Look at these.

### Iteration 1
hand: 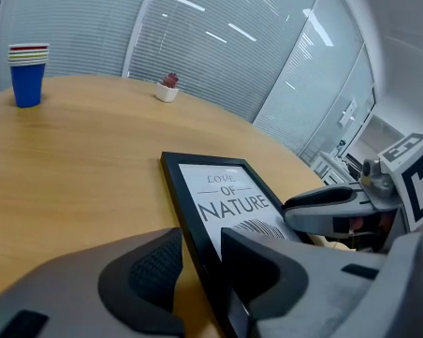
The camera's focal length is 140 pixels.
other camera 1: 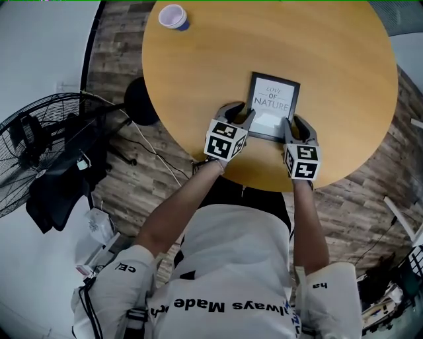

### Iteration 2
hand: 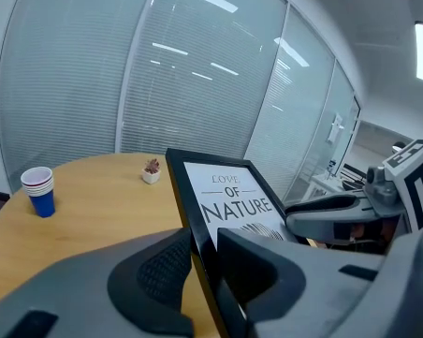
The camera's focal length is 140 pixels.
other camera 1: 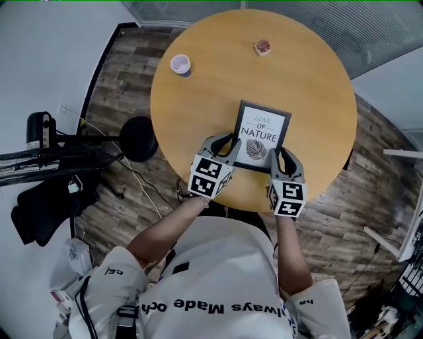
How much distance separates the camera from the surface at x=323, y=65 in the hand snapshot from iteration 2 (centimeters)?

130.4

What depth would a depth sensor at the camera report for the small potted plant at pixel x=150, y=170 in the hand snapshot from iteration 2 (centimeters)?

49.0

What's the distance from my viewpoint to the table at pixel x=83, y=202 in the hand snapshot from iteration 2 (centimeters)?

30.9

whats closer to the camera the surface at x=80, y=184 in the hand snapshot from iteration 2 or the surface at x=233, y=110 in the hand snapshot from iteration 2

surface at x=80, y=184 in the hand snapshot from iteration 2

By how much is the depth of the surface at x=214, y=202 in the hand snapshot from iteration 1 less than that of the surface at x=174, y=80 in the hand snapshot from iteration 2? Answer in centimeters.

70.7

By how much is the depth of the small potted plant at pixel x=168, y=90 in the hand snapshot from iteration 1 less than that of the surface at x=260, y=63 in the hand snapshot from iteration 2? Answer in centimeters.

66.0

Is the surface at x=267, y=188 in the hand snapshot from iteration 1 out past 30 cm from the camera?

No

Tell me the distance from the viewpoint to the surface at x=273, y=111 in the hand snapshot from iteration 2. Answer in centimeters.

131.1

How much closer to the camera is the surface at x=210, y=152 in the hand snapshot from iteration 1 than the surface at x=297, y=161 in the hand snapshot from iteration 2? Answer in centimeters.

161.7

